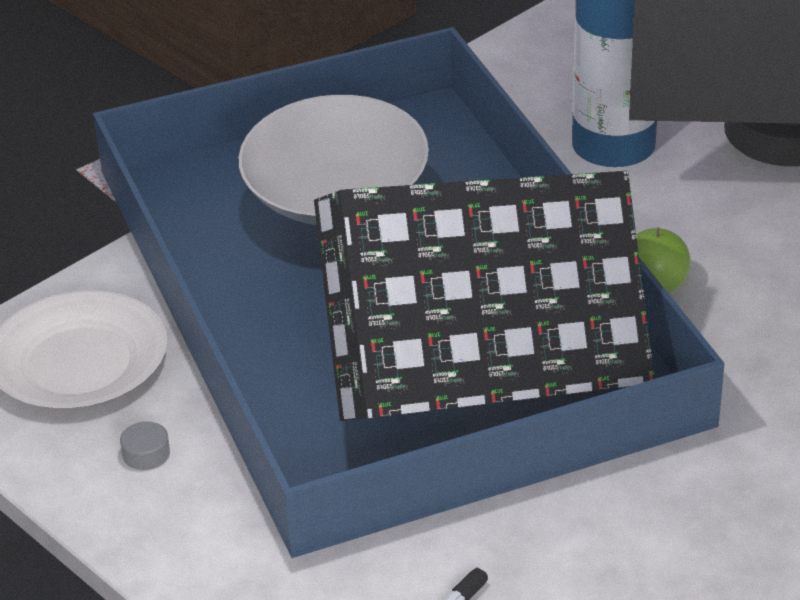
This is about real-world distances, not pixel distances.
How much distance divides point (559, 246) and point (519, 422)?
164 mm

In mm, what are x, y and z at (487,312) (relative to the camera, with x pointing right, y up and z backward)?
(74, -11, -1714)

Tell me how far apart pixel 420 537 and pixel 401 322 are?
0.598 feet

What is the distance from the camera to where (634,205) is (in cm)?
204.8

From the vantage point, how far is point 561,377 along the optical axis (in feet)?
5.705

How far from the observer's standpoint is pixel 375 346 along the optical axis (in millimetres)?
1665

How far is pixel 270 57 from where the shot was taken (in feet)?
11.001

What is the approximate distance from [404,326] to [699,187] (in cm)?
51.1

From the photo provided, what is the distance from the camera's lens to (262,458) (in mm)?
1689

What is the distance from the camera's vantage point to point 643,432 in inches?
69.13

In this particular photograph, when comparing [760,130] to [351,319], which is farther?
[760,130]

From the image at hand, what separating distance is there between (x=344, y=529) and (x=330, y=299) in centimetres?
19.2

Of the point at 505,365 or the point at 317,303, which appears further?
the point at 317,303

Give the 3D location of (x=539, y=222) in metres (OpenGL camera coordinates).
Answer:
(0.120, 0.067, -1.745)

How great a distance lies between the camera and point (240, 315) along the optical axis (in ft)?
6.316

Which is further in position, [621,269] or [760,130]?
[760,130]

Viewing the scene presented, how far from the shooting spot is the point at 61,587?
2539 millimetres
